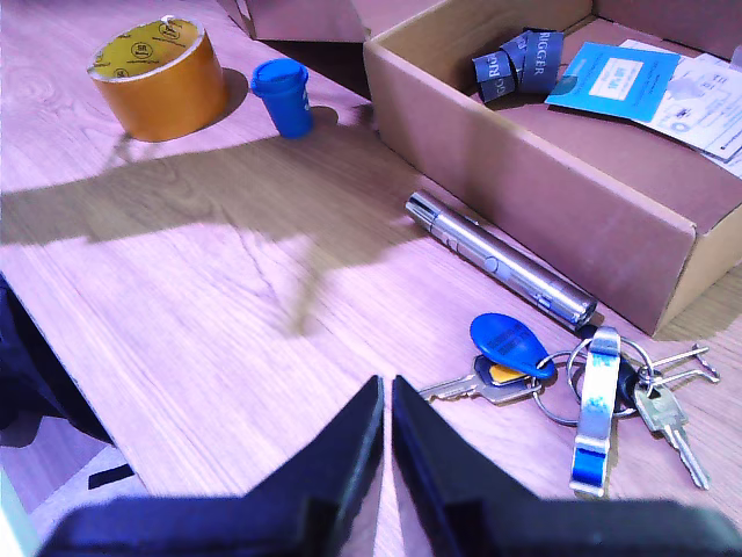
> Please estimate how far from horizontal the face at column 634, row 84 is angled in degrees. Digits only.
2
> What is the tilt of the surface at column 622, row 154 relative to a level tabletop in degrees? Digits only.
0
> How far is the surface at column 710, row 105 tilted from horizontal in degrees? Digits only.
0
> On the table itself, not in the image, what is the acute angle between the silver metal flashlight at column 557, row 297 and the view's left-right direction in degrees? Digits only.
49
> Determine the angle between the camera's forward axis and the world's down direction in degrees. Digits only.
39
